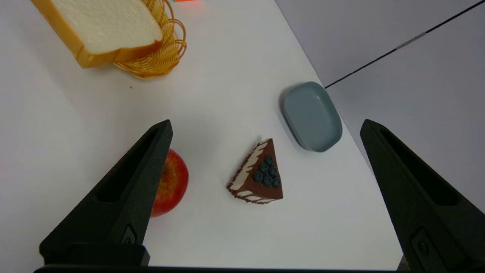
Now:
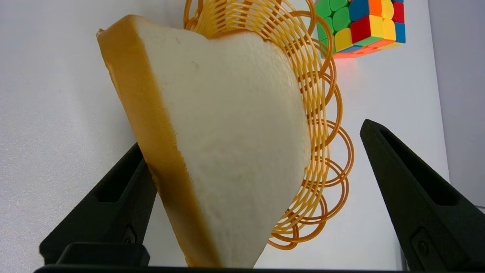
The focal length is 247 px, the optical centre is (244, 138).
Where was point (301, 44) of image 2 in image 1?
out of view
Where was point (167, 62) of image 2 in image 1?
out of view
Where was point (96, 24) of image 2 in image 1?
out of view
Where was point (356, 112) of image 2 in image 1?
[213, 31]
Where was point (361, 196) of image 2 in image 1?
[234, 81]
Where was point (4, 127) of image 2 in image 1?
out of view
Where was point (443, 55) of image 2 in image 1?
out of view
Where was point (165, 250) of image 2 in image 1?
[87, 105]
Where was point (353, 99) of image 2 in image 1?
[208, 24]
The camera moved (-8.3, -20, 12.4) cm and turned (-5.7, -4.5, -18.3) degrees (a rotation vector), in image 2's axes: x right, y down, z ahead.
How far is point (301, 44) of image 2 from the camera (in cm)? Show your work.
Match in image 1: out of view, so can't triangulate
Depth ≈ 18.6 cm
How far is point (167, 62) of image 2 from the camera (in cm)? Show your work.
Match in image 1: out of view, so can't triangulate
Depth ≈ 9.2 cm
